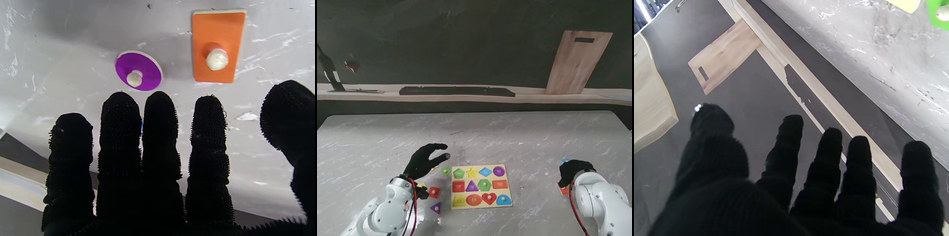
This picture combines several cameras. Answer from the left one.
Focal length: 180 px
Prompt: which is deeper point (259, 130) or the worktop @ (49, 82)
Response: worktop @ (49, 82)

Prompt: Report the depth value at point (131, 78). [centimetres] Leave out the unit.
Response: 15.6

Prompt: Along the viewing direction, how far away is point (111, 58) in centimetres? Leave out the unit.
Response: 15.7

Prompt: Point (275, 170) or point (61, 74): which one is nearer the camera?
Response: point (61, 74)

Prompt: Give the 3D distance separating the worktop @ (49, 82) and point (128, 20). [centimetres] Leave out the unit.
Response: 14.2

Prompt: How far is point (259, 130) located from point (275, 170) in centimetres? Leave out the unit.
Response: 10.0

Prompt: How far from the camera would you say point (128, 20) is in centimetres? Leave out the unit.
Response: 12.5

